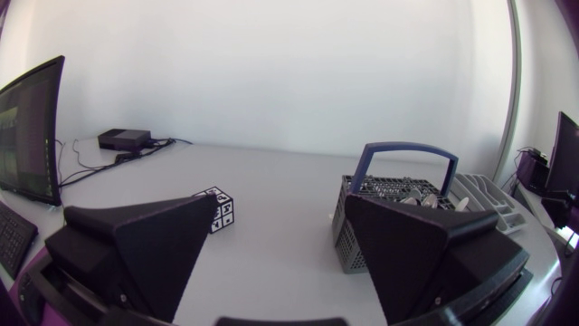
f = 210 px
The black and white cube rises six centimetres from the table.
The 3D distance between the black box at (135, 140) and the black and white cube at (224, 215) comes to fifty-two centimetres.
